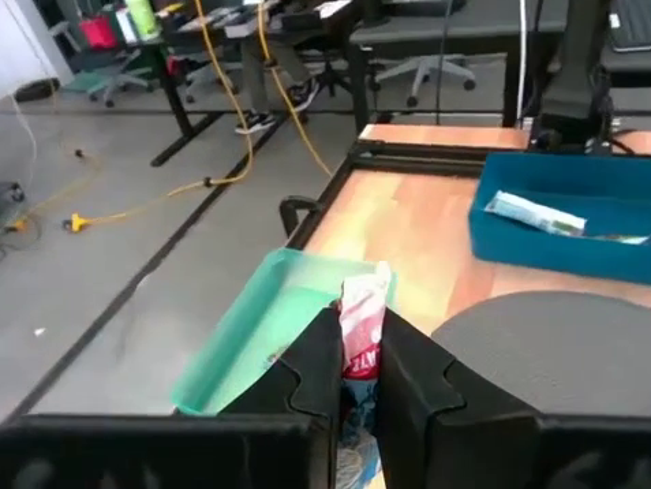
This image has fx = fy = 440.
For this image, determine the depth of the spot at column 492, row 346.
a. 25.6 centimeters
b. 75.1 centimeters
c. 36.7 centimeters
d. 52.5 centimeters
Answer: d. 52.5 centimeters
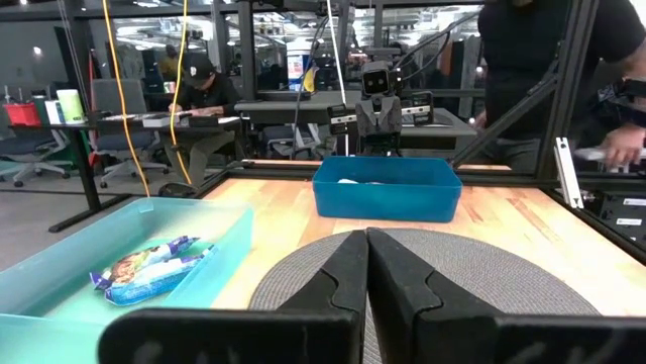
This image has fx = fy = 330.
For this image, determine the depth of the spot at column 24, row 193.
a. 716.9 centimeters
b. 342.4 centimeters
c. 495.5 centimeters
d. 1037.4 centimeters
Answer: b. 342.4 centimeters
